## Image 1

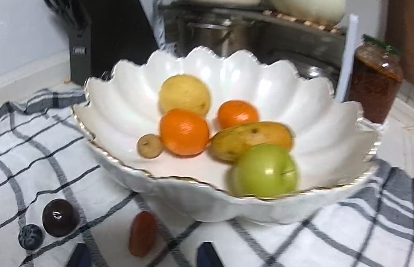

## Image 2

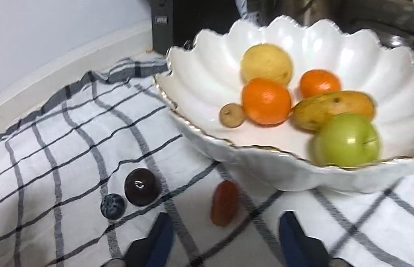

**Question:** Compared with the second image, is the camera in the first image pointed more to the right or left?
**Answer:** Right

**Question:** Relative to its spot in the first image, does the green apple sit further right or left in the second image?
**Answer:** Right

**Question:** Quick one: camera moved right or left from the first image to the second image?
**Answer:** Left

